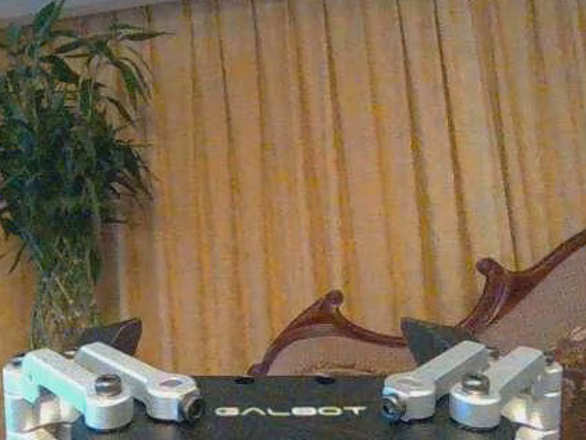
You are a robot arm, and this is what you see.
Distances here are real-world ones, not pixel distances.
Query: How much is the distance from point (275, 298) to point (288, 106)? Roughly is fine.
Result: 0.9 meters
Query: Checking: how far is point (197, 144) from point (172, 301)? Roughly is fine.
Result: 0.8 meters
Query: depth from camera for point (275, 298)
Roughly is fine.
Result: 2.7 meters
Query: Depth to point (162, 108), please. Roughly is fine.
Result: 2.7 meters
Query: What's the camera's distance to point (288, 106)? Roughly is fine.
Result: 2.6 meters
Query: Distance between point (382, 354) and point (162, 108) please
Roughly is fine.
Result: 1.6 meters
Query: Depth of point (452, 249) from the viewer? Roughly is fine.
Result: 2.5 meters
